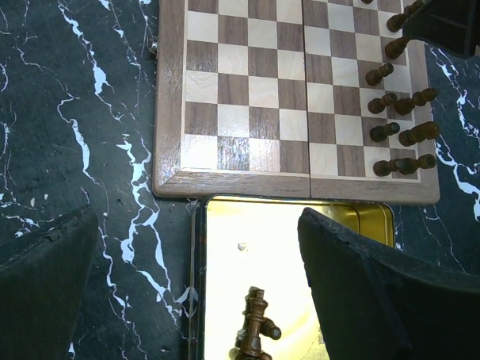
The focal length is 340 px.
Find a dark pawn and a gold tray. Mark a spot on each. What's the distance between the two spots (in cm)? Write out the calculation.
Dark pawn: pixel (377, 74), depth ≈ 33.7 cm
Gold tray: pixel (253, 257), depth ≈ 31.8 cm
Offset in the image plane ≈ 21.6 cm
Depth offset = 33.7 - 31.8 = 1.9 cm
Straight-line distance = √(offset in the image plane² + depth offset²) = √(21.6² + 1.9²) = 21.7 cm
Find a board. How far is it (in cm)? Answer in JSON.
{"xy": [272, 43], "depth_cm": 33.5}
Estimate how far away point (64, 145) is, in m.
0.308
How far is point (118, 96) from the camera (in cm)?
32.4
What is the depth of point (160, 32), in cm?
31.8
